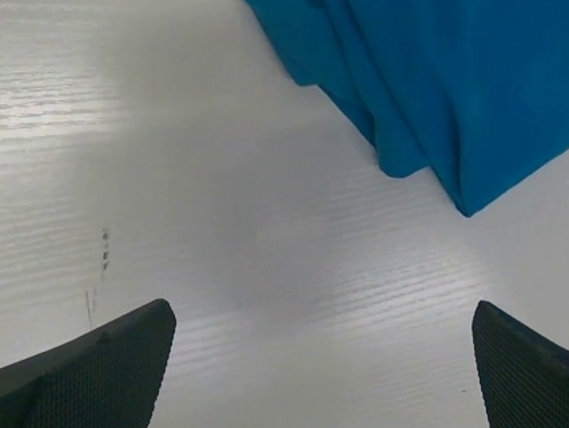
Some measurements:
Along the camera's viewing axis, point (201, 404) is 27.3 cm out.
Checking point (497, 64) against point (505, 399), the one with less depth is point (505, 399).
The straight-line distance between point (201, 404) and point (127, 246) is 9.2 cm.
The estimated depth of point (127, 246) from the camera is 24.8 cm.
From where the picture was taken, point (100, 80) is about 23.1 cm away.
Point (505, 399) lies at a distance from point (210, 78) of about 18.4 cm.
